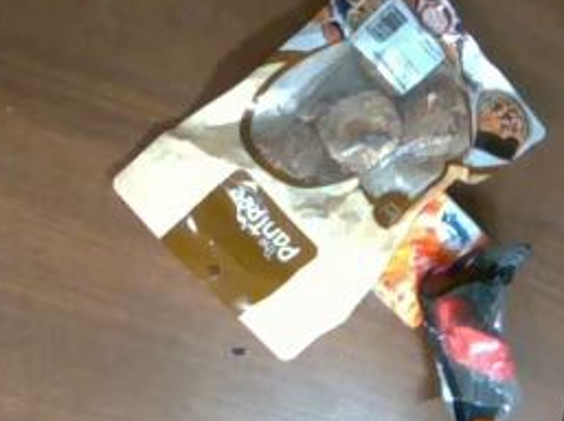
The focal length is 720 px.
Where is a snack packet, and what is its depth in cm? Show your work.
Pixel: (273, 189)
Edge pixels: (196, 275), (473, 41)
Size in the image = √((473 − 196)² + (275 − 41)²) = 363 px
Physical size ≈ 22.2 cm
Distance = focal length × physical size ÷ size in the image = 720 × 22.2 ÷ 363 = 44.0 cm
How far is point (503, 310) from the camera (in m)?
0.49
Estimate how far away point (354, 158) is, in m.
0.43
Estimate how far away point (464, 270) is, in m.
0.45
